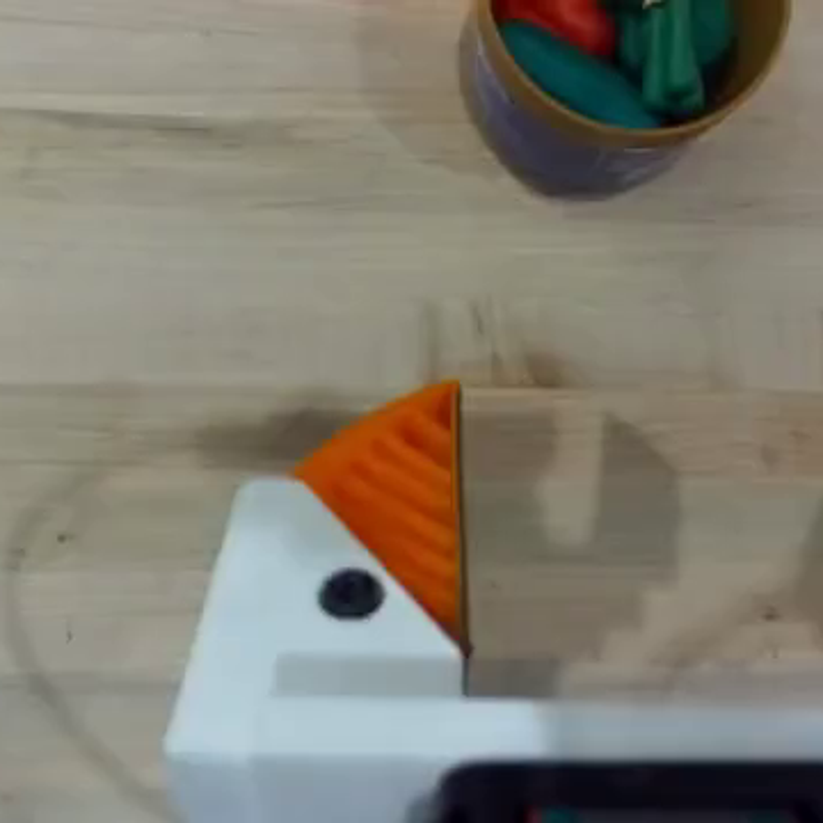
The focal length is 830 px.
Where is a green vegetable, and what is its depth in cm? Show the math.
Location: (586, 74)
Endpoints: (504, 42), (660, 123)
Size in pixels = sqrt((660 - 504)^2 + (123 - 42)^2) = 176 px
Real size: about 7.9 cm
Depth = focal length * real size / size in pixels = 830 * 7.9 / 176 = 37.3 cm
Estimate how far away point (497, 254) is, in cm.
43.8
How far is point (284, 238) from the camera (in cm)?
42.6
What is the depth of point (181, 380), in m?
0.42
